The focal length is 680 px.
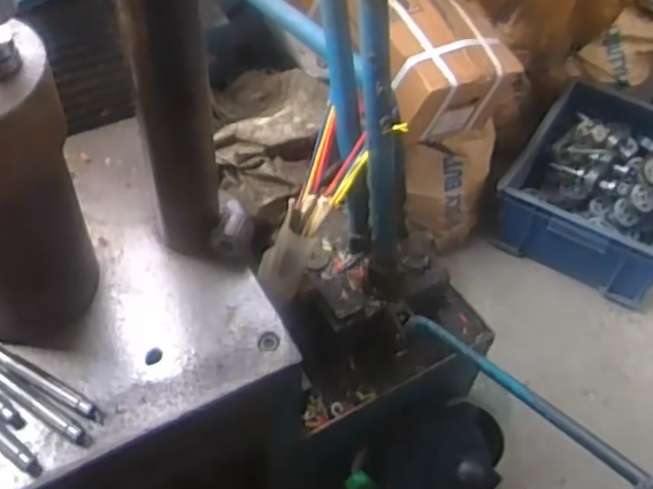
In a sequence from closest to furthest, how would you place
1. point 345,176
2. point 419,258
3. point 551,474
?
1. point 345,176
2. point 419,258
3. point 551,474

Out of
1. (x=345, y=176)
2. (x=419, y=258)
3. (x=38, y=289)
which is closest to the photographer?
(x=38, y=289)

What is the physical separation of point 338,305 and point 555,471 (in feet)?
1.527

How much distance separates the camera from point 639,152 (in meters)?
1.252

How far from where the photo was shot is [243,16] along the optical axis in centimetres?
114.0

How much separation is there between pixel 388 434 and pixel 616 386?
1.549 ft

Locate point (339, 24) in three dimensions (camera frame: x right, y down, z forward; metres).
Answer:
(0.012, -0.202, 0.606)

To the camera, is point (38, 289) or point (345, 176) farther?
point (345, 176)

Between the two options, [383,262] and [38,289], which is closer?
[38,289]

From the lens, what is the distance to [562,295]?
1198 mm

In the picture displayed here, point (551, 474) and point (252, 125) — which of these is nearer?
point (252, 125)

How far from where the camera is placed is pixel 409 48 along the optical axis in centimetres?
103.7

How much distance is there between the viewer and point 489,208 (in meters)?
1.221

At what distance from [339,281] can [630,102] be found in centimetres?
83.7

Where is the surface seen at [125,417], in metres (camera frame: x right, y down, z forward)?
(-0.169, 0.143, 0.576)

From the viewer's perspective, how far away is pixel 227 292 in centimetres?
65.8

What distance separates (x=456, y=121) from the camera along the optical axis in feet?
3.715

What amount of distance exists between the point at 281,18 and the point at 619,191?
767 millimetres

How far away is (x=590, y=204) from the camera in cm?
126.0

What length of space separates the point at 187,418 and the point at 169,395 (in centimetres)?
2.6

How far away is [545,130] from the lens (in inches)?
49.58

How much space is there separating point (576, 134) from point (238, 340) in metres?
0.893

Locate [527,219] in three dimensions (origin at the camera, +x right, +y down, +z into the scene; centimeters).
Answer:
(35.0, -4.7, 119.6)
